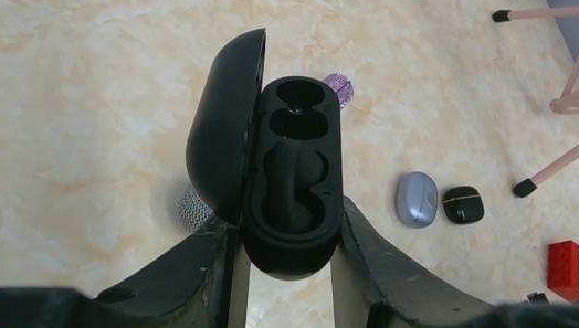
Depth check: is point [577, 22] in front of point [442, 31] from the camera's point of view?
No

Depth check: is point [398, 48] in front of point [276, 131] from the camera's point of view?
No

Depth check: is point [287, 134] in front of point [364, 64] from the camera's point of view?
Yes

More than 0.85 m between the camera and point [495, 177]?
No

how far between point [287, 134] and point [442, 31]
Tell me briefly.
Roughly 0.630 m in a straight line.

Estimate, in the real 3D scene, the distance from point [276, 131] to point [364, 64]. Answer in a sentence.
That's roughly 0.479 m.

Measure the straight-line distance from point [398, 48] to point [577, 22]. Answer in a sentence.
That's roughly 0.493 m.

